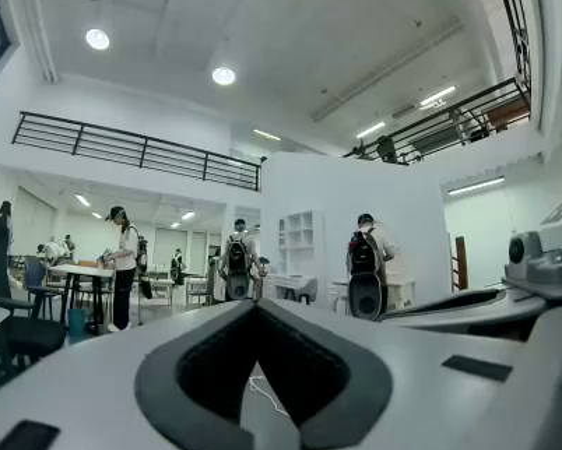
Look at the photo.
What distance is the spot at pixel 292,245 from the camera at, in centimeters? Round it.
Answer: 377 cm.
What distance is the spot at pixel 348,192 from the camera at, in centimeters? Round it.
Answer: 332 cm.
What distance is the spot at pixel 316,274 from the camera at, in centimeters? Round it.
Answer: 325 cm.
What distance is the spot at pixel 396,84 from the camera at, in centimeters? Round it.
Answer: 497 cm.
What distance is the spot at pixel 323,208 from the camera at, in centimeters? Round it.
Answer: 355 cm.
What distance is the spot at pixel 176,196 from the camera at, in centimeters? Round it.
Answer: 412 cm.
